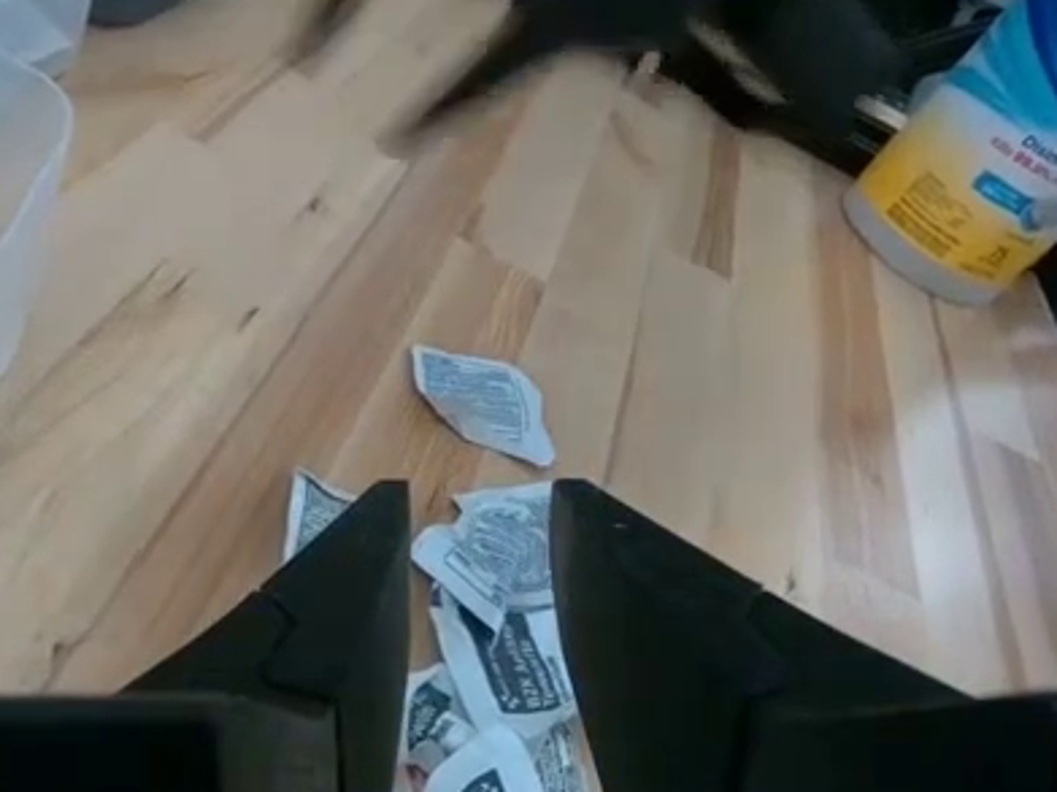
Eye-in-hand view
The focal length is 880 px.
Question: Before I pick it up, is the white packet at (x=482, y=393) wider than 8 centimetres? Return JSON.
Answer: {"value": false}

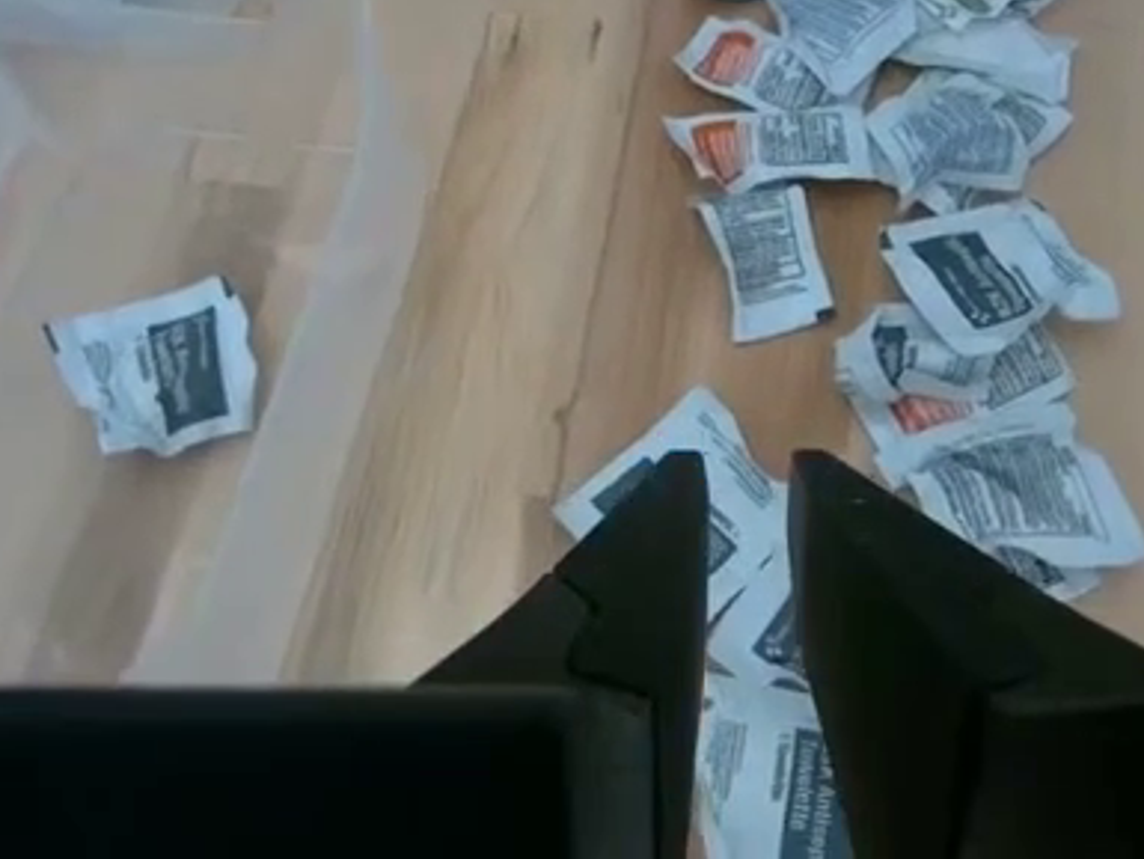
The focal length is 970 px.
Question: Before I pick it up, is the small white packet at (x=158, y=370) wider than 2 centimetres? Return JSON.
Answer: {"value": true}

